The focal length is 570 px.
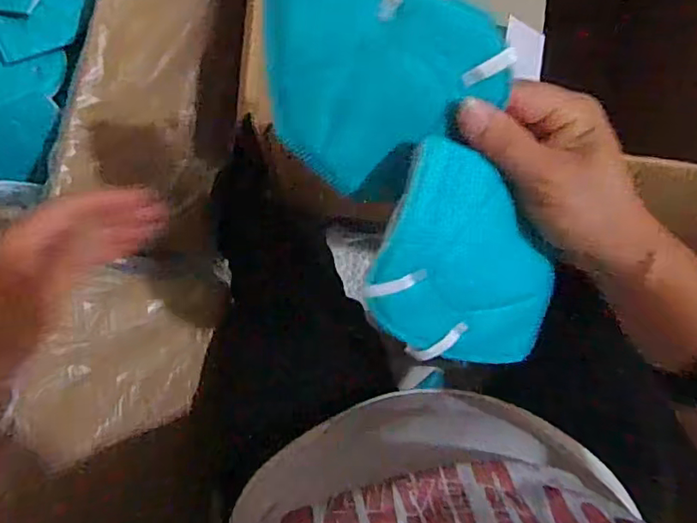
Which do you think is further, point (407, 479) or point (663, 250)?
point (407, 479)

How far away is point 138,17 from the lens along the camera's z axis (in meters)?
0.530

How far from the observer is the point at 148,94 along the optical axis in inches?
21.63

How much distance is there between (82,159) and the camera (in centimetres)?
50.2

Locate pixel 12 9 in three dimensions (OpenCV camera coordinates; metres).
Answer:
(-0.316, -0.237, 0.530)

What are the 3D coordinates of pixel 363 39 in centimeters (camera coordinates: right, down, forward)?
(0.7, -10.1, 26.0)

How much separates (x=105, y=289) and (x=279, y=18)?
361 millimetres

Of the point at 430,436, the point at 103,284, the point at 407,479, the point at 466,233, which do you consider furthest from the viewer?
the point at 103,284

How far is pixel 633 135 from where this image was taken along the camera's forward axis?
0.762 m

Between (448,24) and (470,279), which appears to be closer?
(448,24)

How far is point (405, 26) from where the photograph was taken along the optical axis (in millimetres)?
256

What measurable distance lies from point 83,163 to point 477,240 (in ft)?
1.240

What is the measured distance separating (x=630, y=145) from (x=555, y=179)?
0.574 metres

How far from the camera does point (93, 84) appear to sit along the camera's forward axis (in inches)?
19.89

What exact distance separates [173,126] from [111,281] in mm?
171

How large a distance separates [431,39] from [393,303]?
0.128 metres

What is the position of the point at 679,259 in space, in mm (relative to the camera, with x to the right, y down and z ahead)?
(166, -1, 287)

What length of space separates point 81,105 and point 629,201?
1.473ft

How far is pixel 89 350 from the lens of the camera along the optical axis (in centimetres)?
51.7

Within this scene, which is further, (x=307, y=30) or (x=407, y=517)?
(x=407, y=517)

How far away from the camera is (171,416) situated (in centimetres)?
57.8

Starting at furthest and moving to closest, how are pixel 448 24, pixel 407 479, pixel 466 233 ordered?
pixel 407 479 > pixel 466 233 > pixel 448 24

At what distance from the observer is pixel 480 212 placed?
0.933 ft
